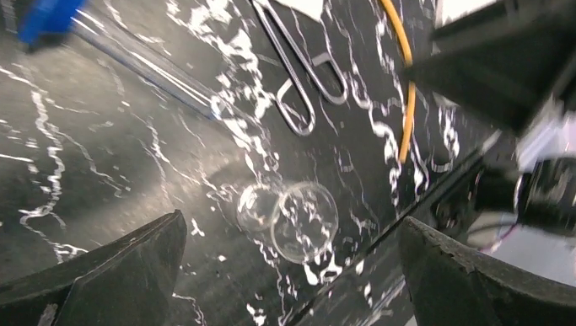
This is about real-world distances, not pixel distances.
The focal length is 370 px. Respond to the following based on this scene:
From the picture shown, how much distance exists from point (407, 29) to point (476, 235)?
0.984 feet

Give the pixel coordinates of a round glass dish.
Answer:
(305, 220)

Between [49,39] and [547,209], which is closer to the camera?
[49,39]

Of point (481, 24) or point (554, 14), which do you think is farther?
point (481, 24)

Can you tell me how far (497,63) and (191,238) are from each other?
9.35 inches

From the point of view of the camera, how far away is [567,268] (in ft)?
2.278

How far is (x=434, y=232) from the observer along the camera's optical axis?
0.373 feet

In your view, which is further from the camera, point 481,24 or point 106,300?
point 481,24

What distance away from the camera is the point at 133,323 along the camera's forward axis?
0.329 feet

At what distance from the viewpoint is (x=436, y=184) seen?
1.480 feet

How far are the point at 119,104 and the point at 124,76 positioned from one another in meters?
0.020

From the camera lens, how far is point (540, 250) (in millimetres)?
616

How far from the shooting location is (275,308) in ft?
1.094

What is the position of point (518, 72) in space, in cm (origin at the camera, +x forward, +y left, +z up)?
(18.8, -12.1, 4.8)

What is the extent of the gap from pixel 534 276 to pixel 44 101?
10.34 inches

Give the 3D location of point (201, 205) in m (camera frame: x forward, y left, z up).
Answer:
(0.288, 0.068, -0.033)

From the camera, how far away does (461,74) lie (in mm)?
203

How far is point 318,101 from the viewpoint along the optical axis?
1.124ft

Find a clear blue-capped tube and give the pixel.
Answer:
[138, 57]
